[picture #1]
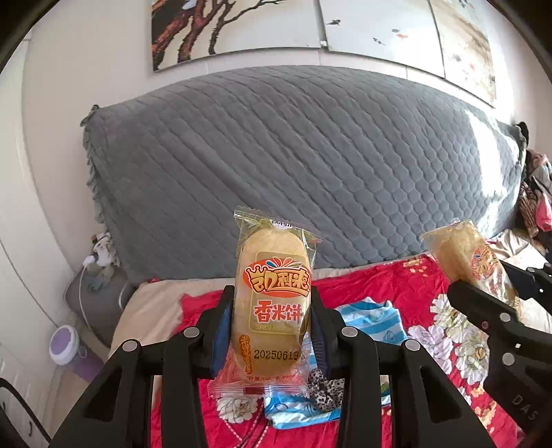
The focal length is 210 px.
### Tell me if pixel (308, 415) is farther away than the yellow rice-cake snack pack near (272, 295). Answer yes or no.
yes

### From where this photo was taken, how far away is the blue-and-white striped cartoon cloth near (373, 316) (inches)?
16.3

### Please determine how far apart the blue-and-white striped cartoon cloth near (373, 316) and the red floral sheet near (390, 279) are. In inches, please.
6.5

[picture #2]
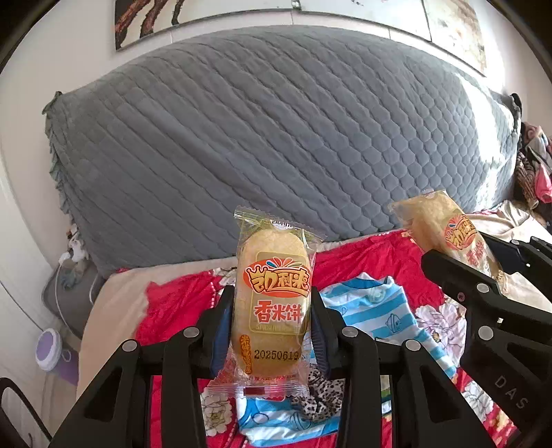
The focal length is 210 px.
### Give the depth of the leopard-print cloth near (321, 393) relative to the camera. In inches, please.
9.6

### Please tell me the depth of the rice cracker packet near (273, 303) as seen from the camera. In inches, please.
3.7

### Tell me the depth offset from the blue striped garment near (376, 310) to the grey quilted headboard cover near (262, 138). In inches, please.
3.6

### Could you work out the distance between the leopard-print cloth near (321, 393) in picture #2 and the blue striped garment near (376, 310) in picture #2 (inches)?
7.1

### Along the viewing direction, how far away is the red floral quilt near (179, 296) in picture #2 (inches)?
16.7

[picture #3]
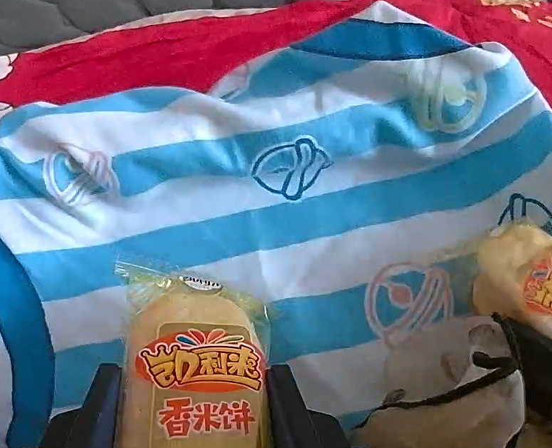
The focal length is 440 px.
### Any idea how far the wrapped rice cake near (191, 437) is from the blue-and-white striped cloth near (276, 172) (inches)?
4.4

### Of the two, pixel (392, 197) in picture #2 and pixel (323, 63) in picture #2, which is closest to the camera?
pixel (323, 63) in picture #2

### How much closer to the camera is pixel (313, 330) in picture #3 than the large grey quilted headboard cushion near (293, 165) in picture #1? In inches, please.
14.8

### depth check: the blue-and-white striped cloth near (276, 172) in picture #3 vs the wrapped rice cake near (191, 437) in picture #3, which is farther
blue-and-white striped cloth

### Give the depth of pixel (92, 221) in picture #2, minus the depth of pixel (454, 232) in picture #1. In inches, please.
14.1

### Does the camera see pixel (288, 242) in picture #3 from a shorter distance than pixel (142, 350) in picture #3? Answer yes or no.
no

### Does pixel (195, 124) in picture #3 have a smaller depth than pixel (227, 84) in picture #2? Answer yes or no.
yes

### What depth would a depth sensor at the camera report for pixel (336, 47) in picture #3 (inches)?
6.6

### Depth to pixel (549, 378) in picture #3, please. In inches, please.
3.5

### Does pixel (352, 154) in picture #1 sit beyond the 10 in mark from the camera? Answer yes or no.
yes

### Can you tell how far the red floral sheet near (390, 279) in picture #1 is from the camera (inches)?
20.7

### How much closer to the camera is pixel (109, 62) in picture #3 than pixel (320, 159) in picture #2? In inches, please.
8.9

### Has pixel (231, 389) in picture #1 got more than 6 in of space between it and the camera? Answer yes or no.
no

